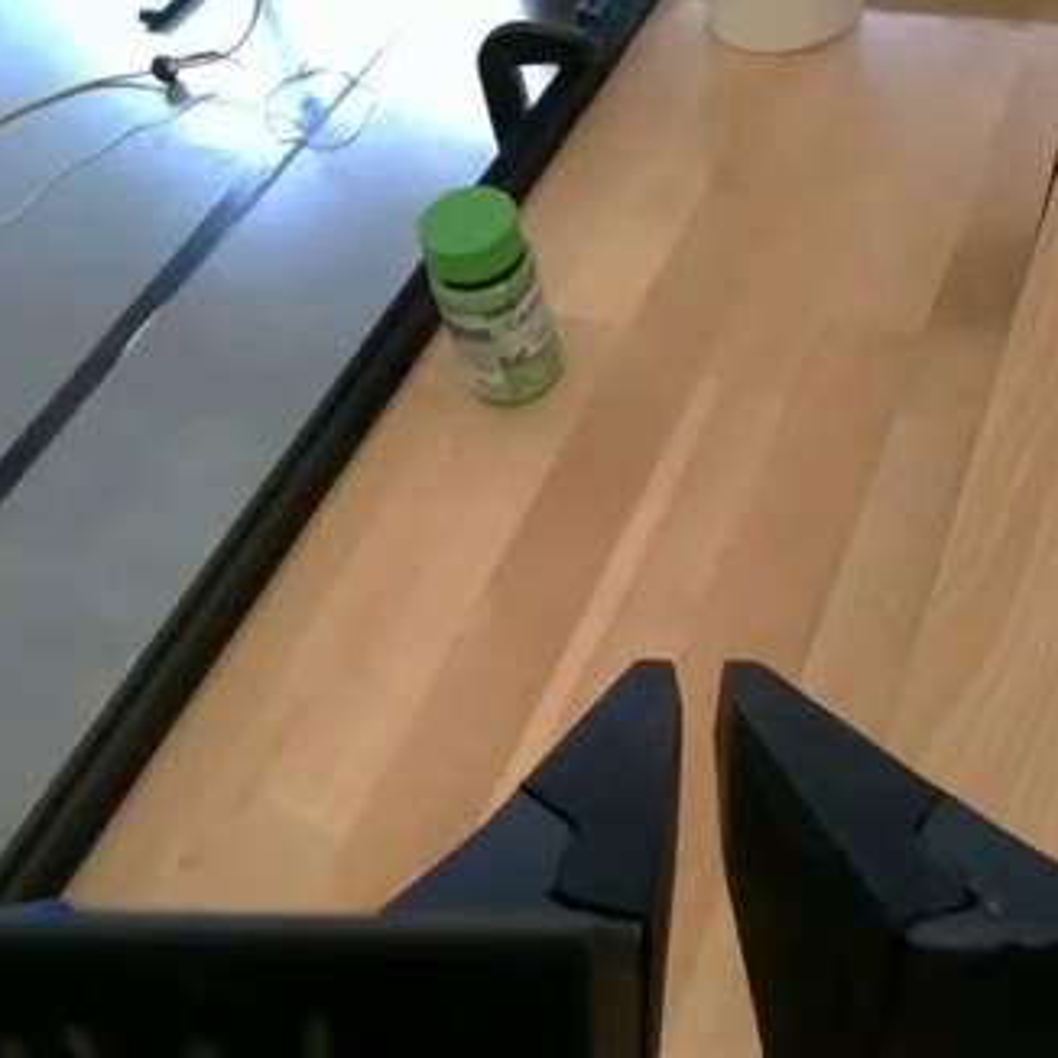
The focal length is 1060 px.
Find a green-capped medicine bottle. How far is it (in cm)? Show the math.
Pixel: (475, 248)
Opposite edges: (455, 193), (526, 402)
Span in pixels = √((526 − 455)² + (402 − 193)²) = 221 px
Real span ≈ 10.2 cm
Distance = focal length × real span ÷ span in pixels = 1060 × 10.2 ÷ 221 = 48.9 cm
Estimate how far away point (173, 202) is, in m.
2.14
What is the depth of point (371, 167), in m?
2.09
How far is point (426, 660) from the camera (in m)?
0.44
